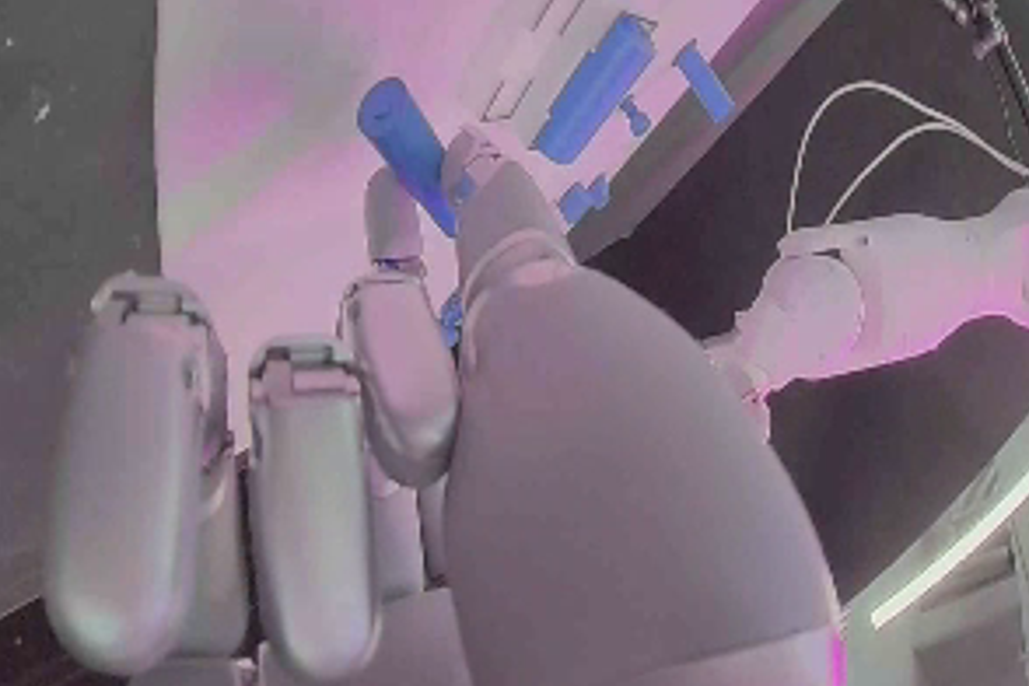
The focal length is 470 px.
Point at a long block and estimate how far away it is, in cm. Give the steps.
Pixel: (593, 85)
Endpoints: (546, 157), (647, 22)
Size in pixels = sqrt((647 - 546)^2 + (157 - 22)^2) = 169 px
Real size ≈ 6.3 cm
Distance from the camera = focal length * real size / size in pixels = 470 * 6.3 / 169 = 17.5 cm
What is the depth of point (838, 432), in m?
0.837
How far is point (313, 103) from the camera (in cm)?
12.9
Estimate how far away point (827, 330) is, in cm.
33.8
